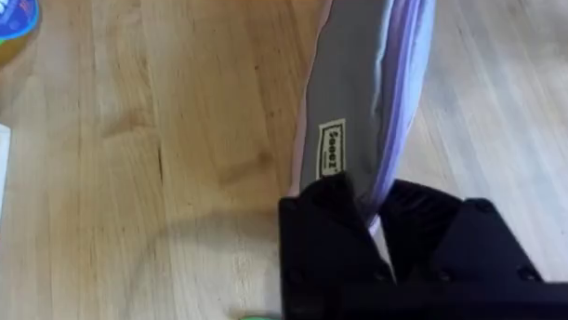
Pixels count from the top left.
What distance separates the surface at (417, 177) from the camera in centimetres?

about 26.8cm

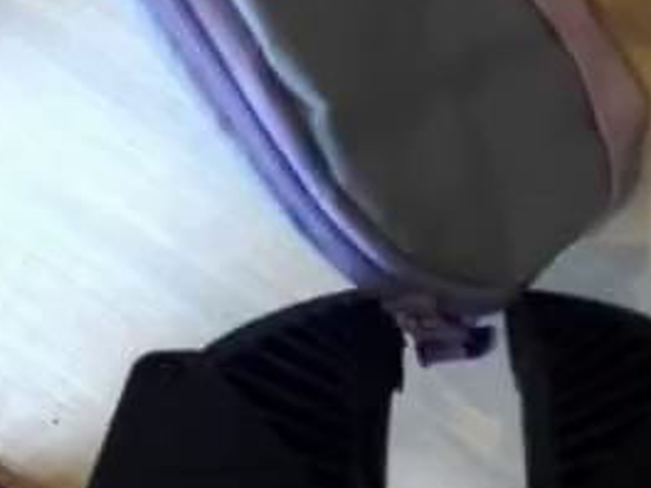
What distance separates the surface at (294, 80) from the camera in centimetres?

about 17.1cm

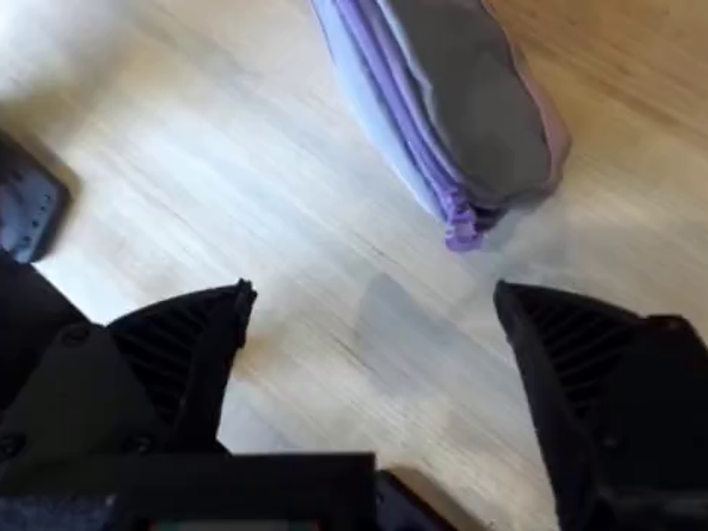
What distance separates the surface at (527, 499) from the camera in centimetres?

about 29.9cm

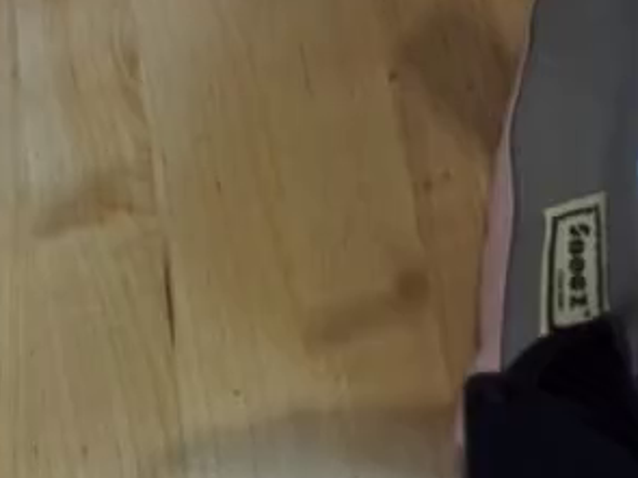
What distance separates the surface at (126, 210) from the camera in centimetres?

about 30.1cm

